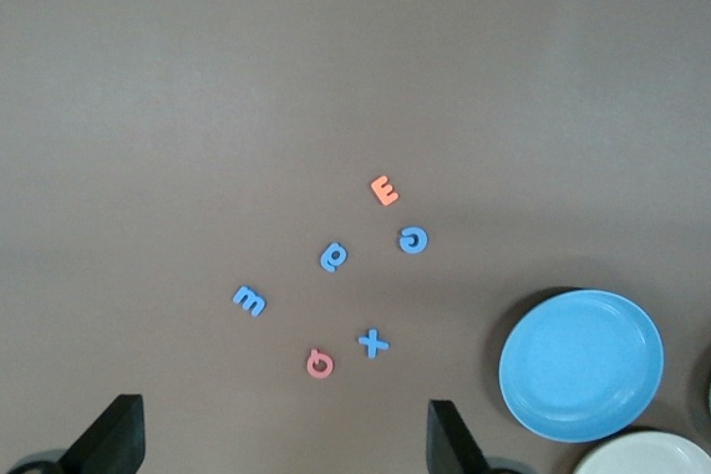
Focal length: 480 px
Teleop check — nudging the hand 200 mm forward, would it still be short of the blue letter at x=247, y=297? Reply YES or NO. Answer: YES
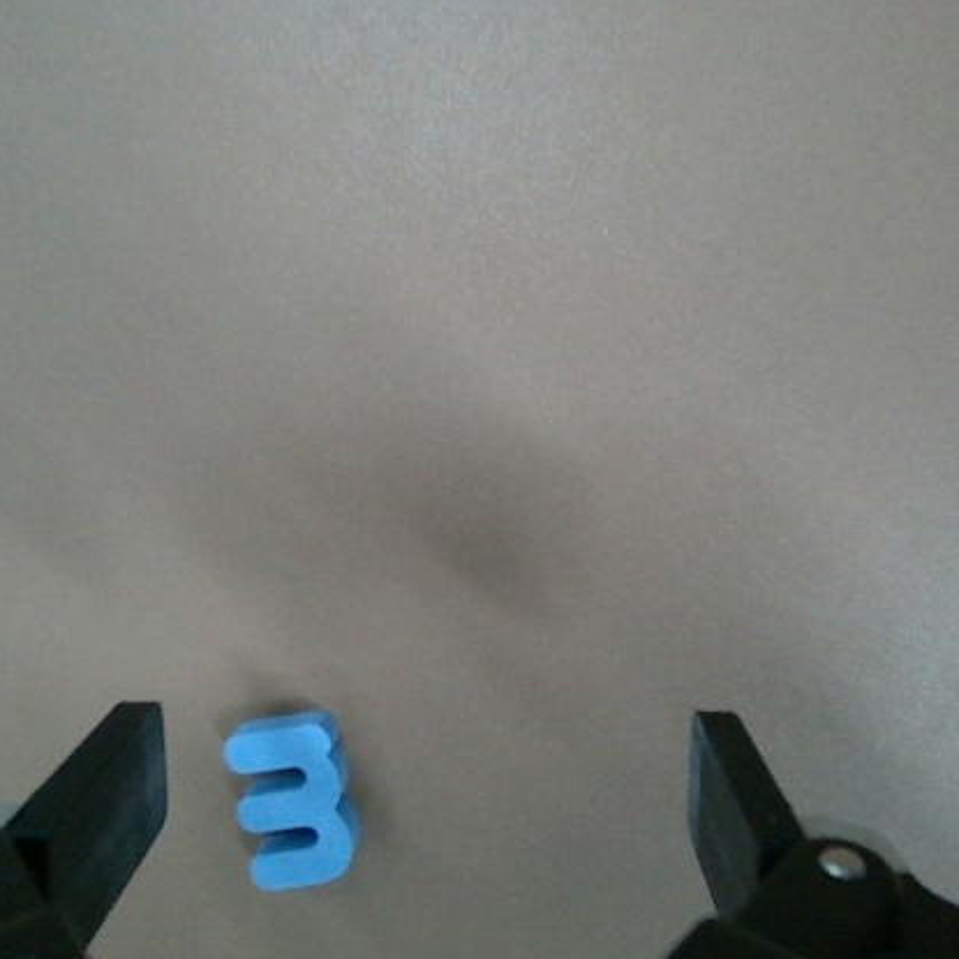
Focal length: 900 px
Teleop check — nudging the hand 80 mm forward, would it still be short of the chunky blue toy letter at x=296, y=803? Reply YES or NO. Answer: NO
